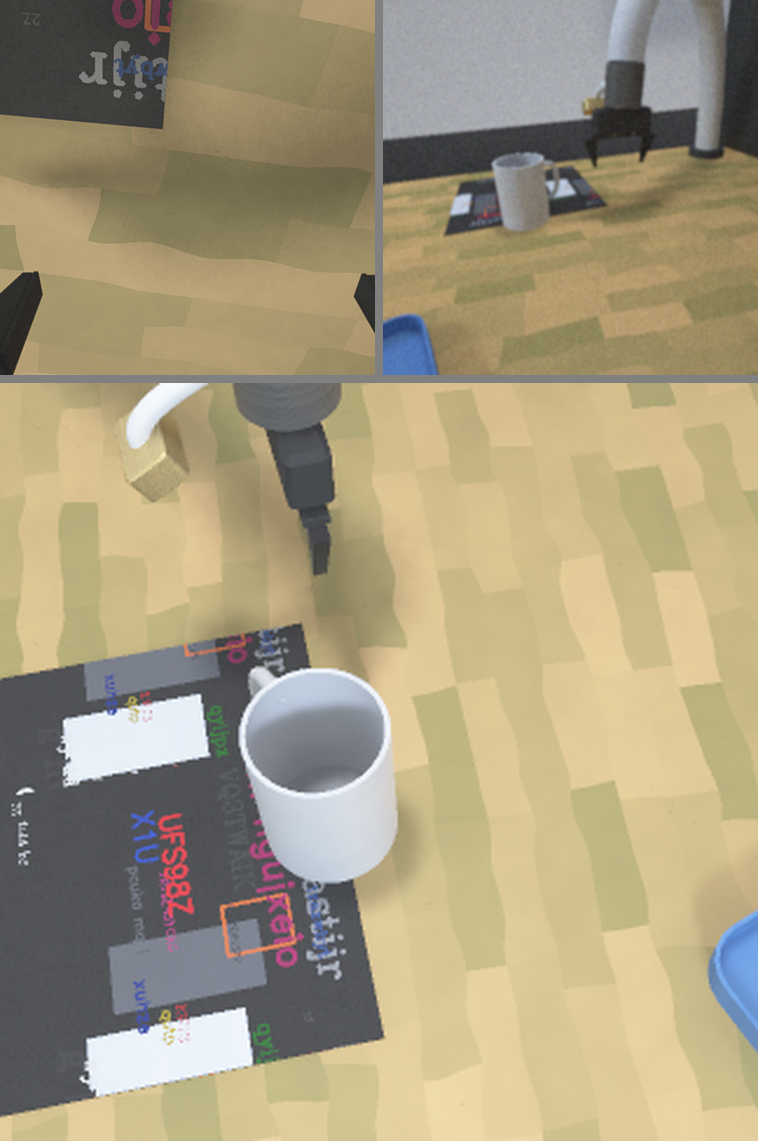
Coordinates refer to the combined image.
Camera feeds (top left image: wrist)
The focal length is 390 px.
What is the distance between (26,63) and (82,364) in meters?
0.191

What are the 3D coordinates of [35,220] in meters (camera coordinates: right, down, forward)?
(-0.079, 0.017, 0.195)

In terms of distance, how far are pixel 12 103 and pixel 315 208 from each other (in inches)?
5.85

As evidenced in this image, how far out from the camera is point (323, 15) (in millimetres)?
150

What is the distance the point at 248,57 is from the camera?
0.157 m

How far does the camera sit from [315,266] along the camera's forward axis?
8.19 inches

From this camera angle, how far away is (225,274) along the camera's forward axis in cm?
21.1

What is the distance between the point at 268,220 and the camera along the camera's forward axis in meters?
0.195

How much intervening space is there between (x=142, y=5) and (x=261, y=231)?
11.9 centimetres

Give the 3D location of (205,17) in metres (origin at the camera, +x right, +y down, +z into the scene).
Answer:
(0.007, -0.066, 0.150)

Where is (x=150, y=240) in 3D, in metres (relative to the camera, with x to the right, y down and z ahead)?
(-0.019, 0.028, 0.201)

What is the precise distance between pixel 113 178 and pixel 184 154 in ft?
0.120

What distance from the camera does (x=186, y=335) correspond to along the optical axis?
23.4cm

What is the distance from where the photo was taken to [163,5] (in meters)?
0.147

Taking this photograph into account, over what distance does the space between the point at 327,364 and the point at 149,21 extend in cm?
22.3

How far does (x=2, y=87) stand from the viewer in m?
0.161

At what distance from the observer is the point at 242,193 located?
18.7 centimetres

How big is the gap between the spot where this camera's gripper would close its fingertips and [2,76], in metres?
0.122

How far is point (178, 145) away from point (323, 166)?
0.220 ft
